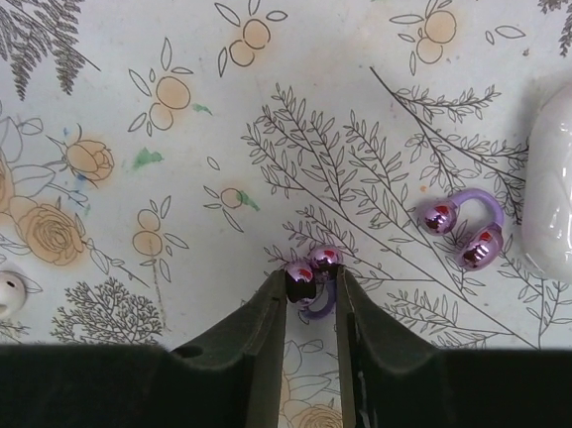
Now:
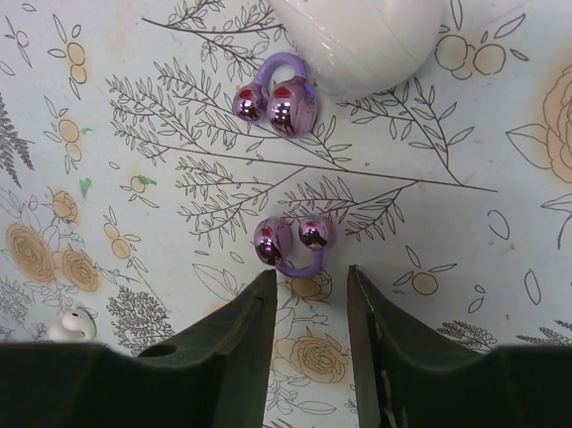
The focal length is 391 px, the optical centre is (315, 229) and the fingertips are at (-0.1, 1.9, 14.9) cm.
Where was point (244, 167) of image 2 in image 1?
[375, 251]
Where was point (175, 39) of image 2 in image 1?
[393, 110]
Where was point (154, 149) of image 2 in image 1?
[284, 179]
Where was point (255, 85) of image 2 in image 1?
[452, 204]
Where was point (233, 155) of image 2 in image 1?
[373, 235]
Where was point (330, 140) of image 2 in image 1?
[471, 273]
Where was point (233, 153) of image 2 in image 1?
[374, 233]
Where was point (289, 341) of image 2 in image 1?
[303, 404]
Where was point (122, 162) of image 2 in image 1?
[228, 168]
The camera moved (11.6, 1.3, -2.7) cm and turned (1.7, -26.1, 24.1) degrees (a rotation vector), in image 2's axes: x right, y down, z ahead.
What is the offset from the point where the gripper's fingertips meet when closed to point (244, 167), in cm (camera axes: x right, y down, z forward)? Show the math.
Match in image 1: (375, 251)
Lens distortion: small
Without the rotation = (375, 251) rotated by (-1.7, 26.1, -24.1) degrees = (589, 194)
Shift in x = 589 - 244 = 345 px
Pixels from centre = 589 - 315 = 274 px
Depth = (focal length * move right - pixels from centre * move ahead) / shift = (391 * 11.6 - 274 * (-2.7)) / 345 = (4535.6 - (-739.8)) / 345 = 5275.4 / 345 = 15.3 cm
Right of the camera = (x - centre x) * depth / focal length = (244 - 315) * 15.3 / 391 = -2.8 cm
Down from the camera = (y - centre y) * depth / focal length = (167 - 229) * 15.3 / 391 = -2.4 cm
From the fingertips = (right, down, depth) - fingertips = (-2.8, -2.4, 15.3) - (-0.1, 1.9, 14.9) = (-2.7, -4.3, 0.4) cm
Between the fingers? no
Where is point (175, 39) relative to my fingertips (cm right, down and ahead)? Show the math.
Match in image 1: (393, 110)
Lens distortion: small
Without the rotation = (393, 110) rotated by (-1.7, 26.1, -24.1) degrees = (534, 35)
Shift in x = 534 - 175 = 359 px
Pixels from centre = 534 - 315 = 219 px
Depth = (focal length * move right - pixels from centre * move ahead) / shift = (391 * 11.6 - 219 * (-2.7)) / 359 = (4535.6 - (-591.3)) / 359 = 5126.9 / 359 = 14.3 cm
Right of the camera = (x - centre x) * depth / focal length = (175 - 315) * 14.3 / 391 = -5.1 cm
Down from the camera = (y - centre y) * depth / focal length = (39 - 229) * 14.3 / 391 = -6.9 cm
From the fingertips = (right, down, depth) - fingertips = (-5.1, -6.9, 14.3) - (-0.1, 1.9, 14.9) = (-5.0, -8.8, -0.6) cm
Between the fingers? no
